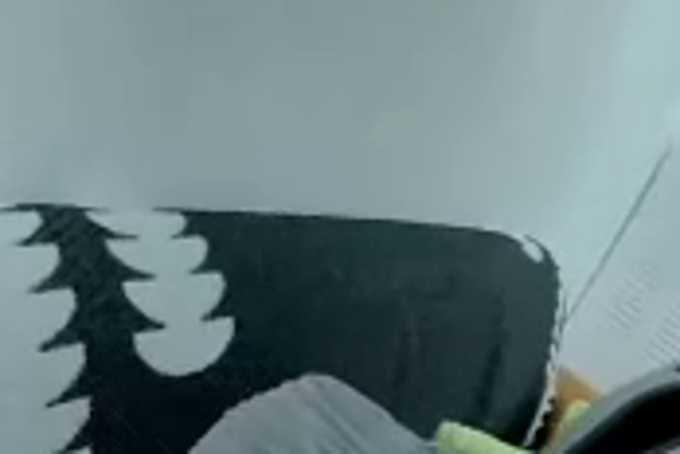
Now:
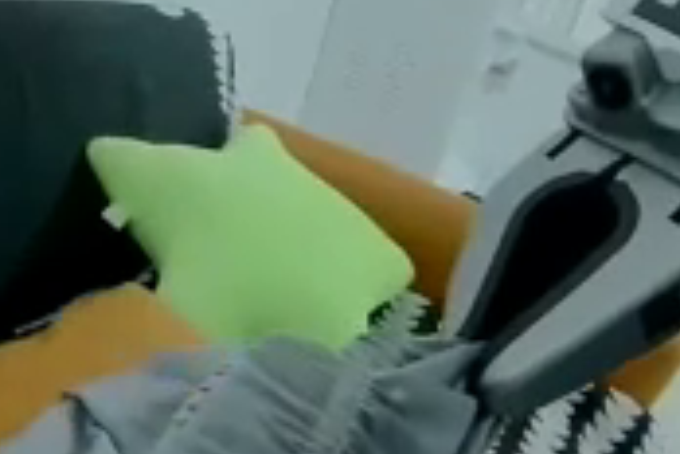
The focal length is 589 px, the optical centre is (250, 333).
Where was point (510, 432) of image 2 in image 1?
out of view
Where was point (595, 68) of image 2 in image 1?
moved
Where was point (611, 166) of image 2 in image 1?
moved
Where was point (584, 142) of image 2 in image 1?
moved
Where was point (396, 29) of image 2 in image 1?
out of view
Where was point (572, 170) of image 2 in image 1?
moved
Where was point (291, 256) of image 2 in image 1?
out of view
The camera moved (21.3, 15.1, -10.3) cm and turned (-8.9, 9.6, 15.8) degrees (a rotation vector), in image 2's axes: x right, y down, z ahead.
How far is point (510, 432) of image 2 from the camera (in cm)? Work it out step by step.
Same point in image 1: out of view, so can't triangulate
Depth by eye: about 55.5 cm
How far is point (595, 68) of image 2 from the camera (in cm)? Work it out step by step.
Same point in image 1: it moved, so can't triangulate
Depth by eye: about 18.3 cm
